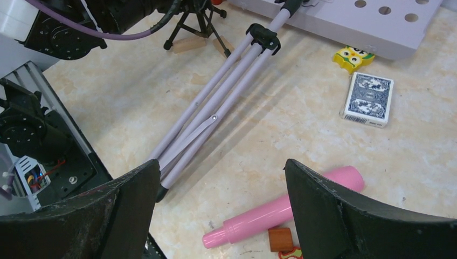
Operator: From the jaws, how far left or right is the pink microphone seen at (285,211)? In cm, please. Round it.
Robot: Right: 8 centimeters
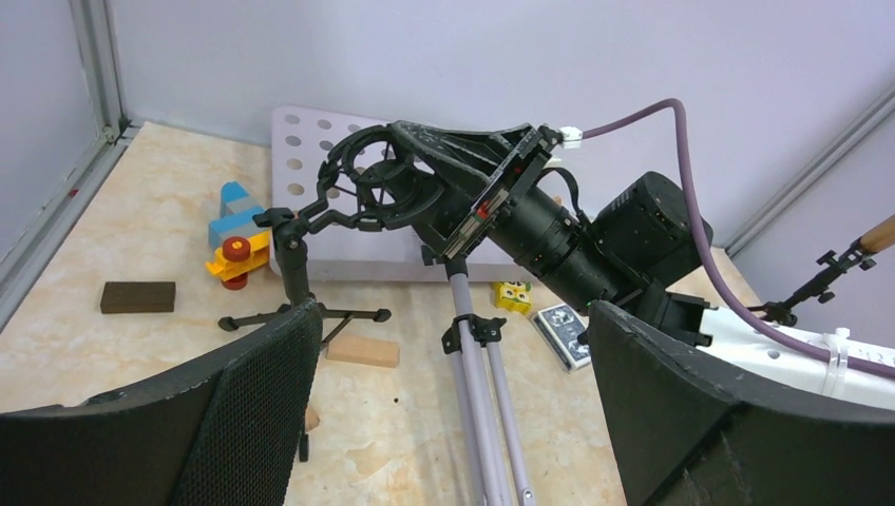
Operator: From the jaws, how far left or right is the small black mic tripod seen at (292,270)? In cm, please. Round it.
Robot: Left: 12 centimeters
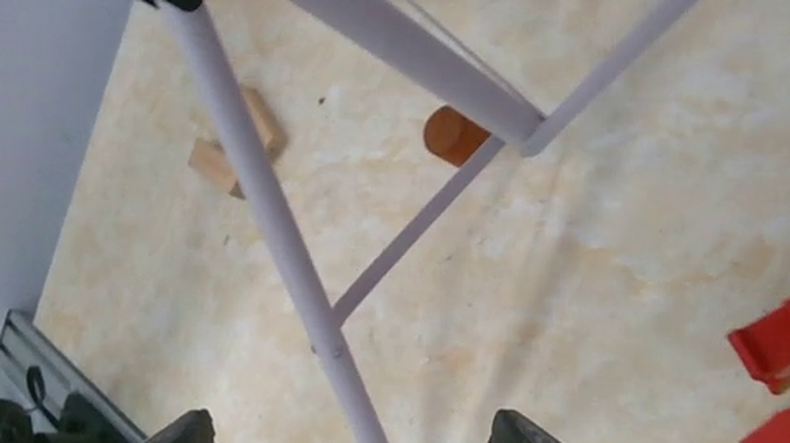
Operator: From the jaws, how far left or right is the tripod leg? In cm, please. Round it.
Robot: Left: 3 centimeters
